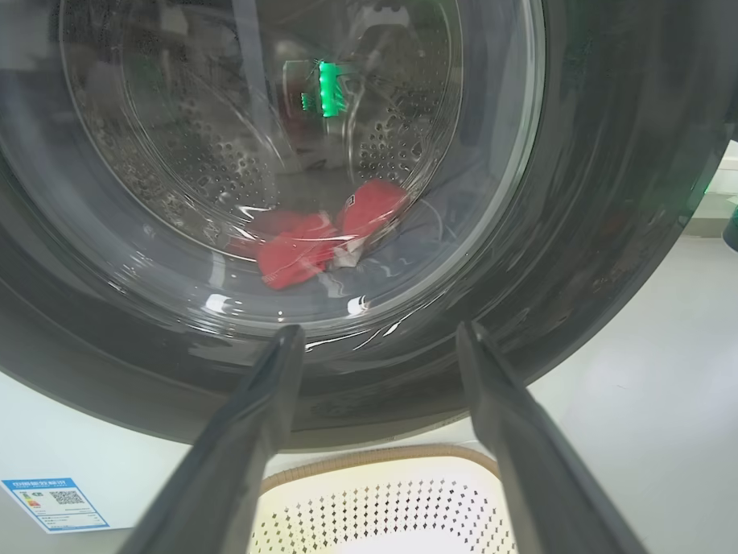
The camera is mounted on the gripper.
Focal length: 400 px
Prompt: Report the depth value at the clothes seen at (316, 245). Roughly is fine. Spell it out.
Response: thirty-five centimetres

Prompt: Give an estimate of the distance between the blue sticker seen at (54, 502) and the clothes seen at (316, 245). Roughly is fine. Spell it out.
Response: thirty-nine centimetres

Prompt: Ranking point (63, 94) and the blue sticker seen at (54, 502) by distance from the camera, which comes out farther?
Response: the blue sticker seen at (54, 502)

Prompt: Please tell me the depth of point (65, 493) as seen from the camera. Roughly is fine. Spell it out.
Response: forty centimetres

